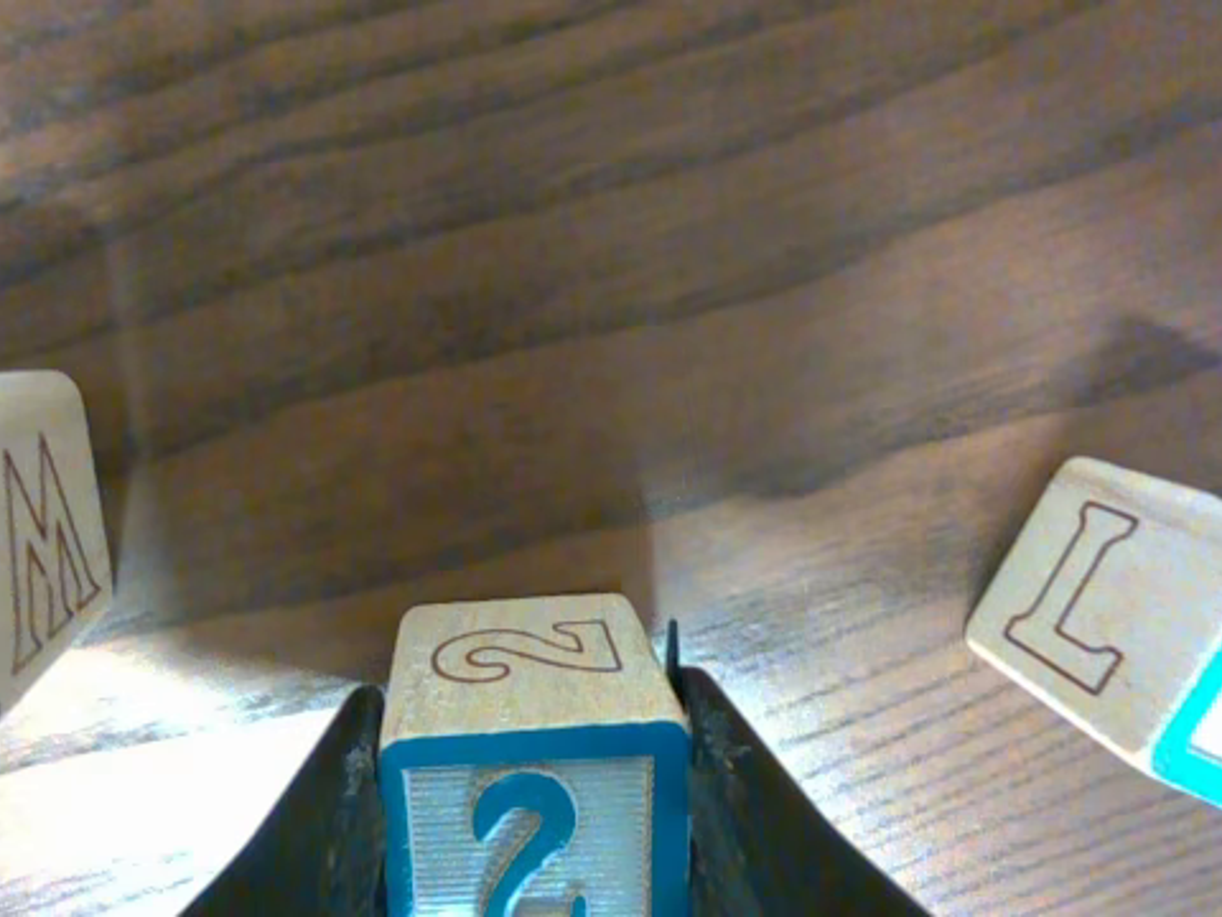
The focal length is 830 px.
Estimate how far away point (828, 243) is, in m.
0.100
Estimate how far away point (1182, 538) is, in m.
0.089
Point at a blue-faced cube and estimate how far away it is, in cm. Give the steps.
Position in the image: (533, 760)
Opposite edges: (380, 756), (686, 756)
Span in the image = 686 - 380 = 306 px
Physical span ~ 2.8 cm
Distance from the camera = focal length * physical span / span in the image = 830 * 2.8 / 306 = 7.6 cm
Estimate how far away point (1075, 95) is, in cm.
9.9
